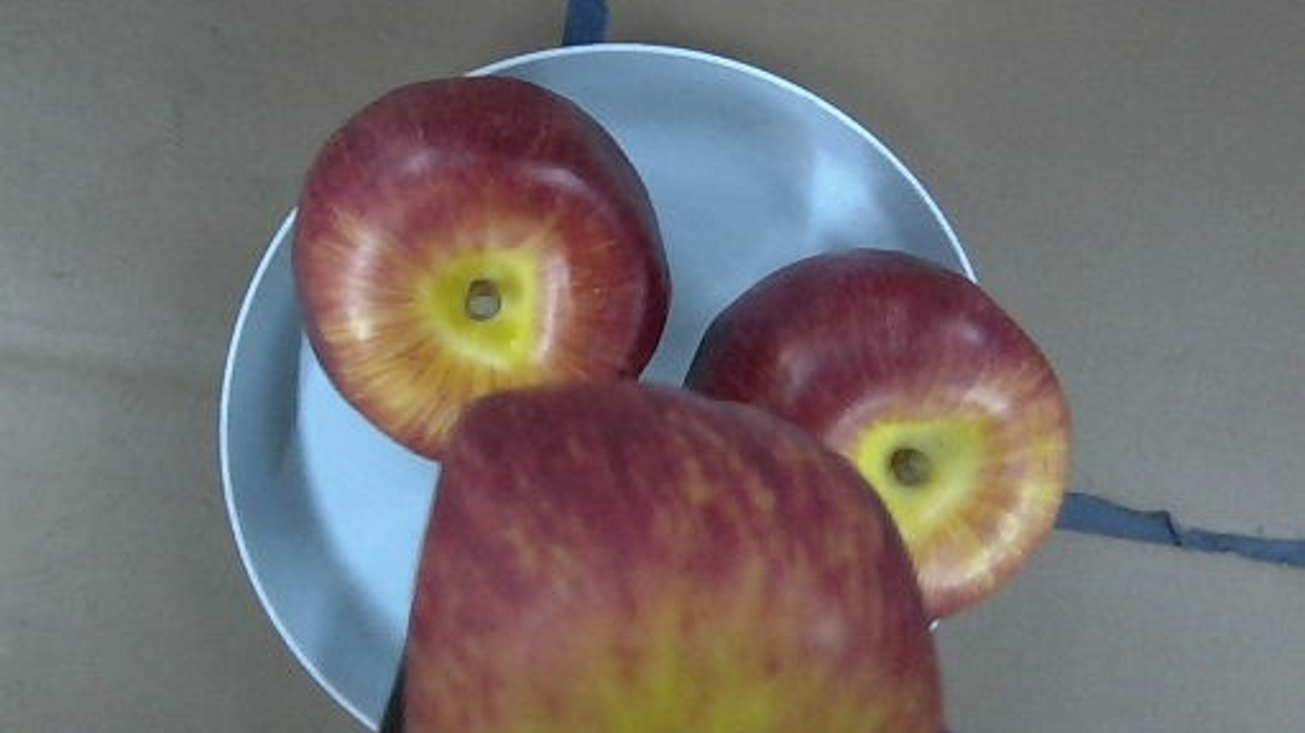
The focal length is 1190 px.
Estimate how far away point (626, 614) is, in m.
0.11
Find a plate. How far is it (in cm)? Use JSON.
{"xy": [759, 172], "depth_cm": 28.5}
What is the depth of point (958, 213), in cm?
29.3
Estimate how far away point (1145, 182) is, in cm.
29.4
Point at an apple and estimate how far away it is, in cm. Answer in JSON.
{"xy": [672, 662], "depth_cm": 11.0}
